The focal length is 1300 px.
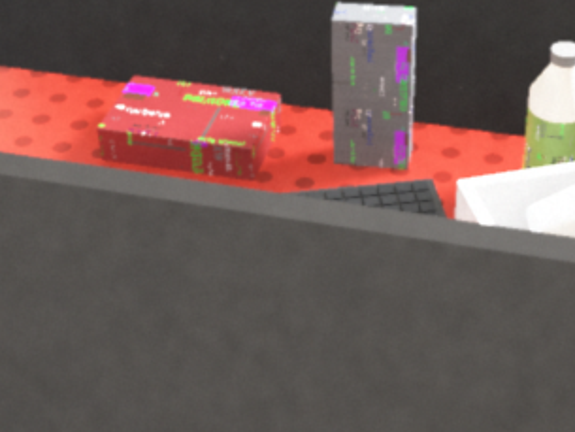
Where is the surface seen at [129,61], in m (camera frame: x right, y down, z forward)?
(-0.235, -0.229, 1.943)

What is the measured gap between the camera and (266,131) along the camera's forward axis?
4.823ft

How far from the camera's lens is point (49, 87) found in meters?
1.617

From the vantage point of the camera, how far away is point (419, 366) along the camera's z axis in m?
0.698

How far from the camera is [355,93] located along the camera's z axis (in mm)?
1405

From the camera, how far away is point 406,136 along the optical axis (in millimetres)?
1427

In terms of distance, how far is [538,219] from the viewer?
1.269m

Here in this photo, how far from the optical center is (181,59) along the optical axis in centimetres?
191.3

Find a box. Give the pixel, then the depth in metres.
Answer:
(372, 83), 1.394 metres

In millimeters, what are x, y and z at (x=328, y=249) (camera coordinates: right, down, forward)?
(21, 17, 667)

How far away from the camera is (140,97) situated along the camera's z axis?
150.9cm
